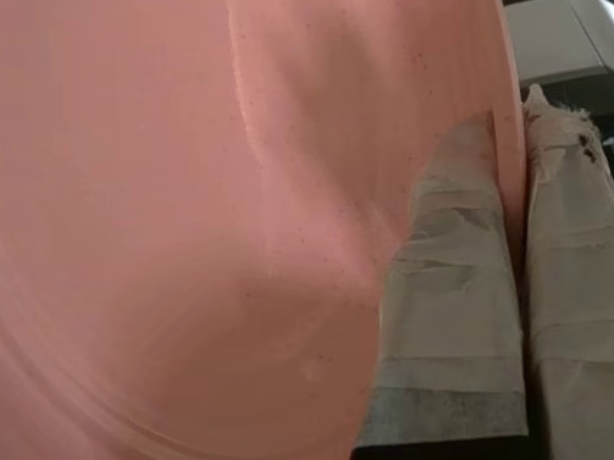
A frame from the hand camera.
What's the z-distance of point <65, 95> from the camera? Round it. Answer: roughly 22 cm
What's the camera's distance to point <7, 356>? Round it. Answer: roughly 23 cm
Distance between point <7, 356> and point <65, 95> please
Round it. Answer: roughly 7 cm
Tell me the distance from the viewpoint to point <33, 140>. Round it. Answer: roughly 23 cm
Depth to point <590, 3>, please. Round it. Answer: roughly 80 cm
Let me check the distance from point <33, 140> to point <590, 3>. Round it. Answer: roughly 72 cm
